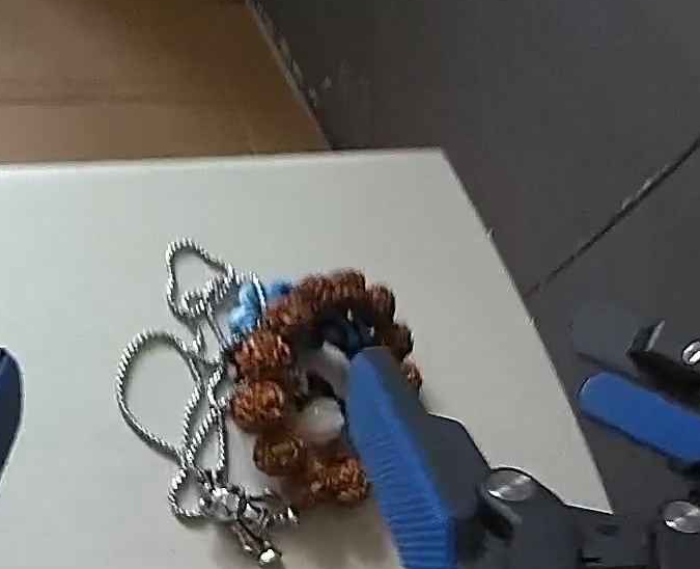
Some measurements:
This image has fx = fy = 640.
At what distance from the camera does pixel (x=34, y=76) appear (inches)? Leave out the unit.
31.4
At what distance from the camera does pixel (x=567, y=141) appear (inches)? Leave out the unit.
26.6
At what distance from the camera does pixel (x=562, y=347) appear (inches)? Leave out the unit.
28.3
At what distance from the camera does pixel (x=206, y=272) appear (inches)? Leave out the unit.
10.2
